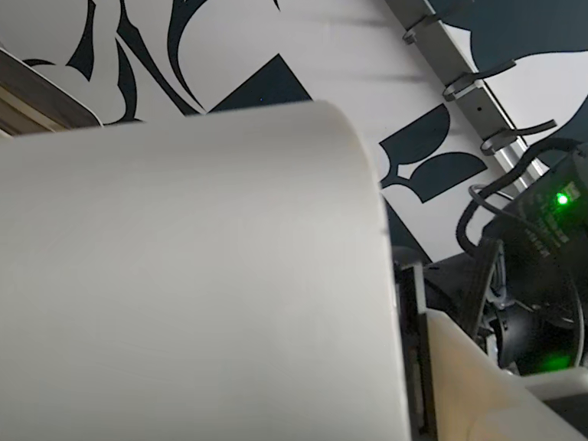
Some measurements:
Query: Tell me the distance from the viewpoint to the point at (103, 161).
A: 7.1 cm
B: 4.4 cm
C: 2.7 cm
D: 11.4 cm
Result: A
Query: The point at (31, 239) is less than 3 cm from camera, true?
A: Yes
B: No
Result: B
Query: How much distance separates the camera from the point at (8, 289)?
A: 10.0 cm
B: 6.4 cm
C: 4.0 cm
Result: B
Query: Need to know the nearer one: the point at (190, 102) or the point at (551, 405).
A: the point at (551, 405)
B: the point at (190, 102)
Result: A
Query: depth from camera for the point at (486, 139)
A: 298.8 cm
B: 67.3 cm
C: 31.9 cm
D: 141.8 cm
Result: B
Query: Distance, the point at (235, 292) to the point at (103, 161)?
A: 1.5 cm
B: 2.6 cm
Result: B
Query: Estimate the camera's range to the point at (235, 292).
A: 19.3 cm
B: 7.2 cm
C: 11.8 cm
D: 4.4 cm
Result: B
